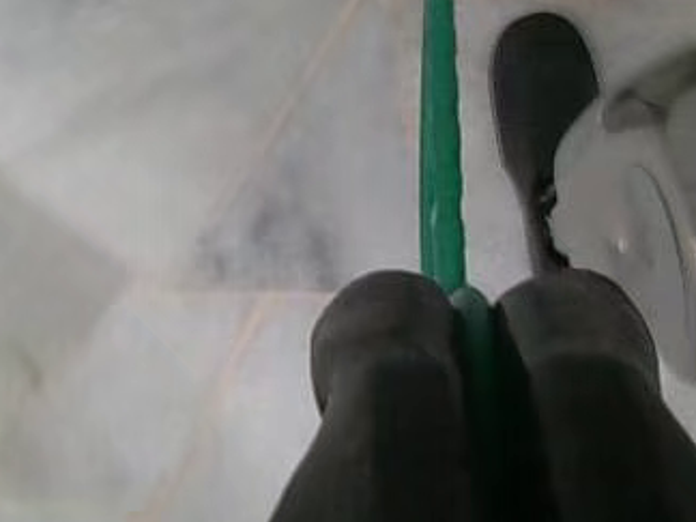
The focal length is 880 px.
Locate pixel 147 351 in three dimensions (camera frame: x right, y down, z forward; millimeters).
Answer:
(-144, 65, 639)

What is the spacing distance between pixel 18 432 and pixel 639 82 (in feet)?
1.813

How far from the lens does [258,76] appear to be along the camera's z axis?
59.4 centimetres

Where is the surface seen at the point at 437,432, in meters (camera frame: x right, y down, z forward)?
(0.007, 0.013, 0.067)

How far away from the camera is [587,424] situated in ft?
0.222

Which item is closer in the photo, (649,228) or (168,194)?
(649,228)

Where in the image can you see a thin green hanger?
(443, 78)

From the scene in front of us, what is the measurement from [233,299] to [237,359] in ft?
0.146

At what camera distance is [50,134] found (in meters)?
0.620

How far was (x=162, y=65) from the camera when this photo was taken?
60.1 cm

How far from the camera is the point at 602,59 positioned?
0.566 metres

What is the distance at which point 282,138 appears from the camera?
23.60 inches

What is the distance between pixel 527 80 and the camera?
552 millimetres

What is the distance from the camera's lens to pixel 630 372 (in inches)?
2.95

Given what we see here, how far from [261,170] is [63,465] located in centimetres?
27.0

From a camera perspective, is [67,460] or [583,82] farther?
[67,460]
